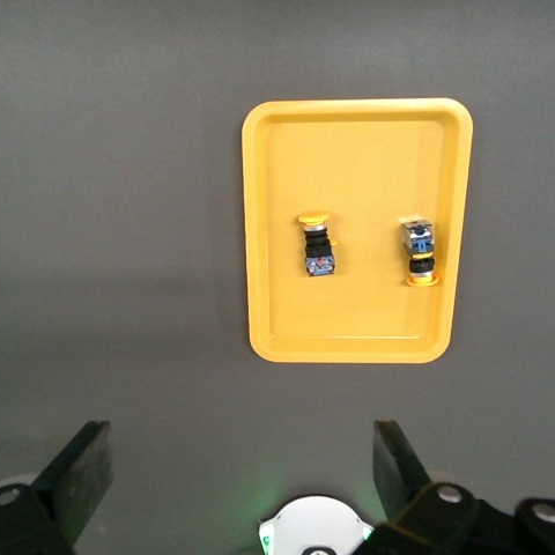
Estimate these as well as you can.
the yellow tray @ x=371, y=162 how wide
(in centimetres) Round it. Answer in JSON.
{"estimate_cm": 26}
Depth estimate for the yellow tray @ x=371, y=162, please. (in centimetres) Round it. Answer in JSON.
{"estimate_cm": 55}
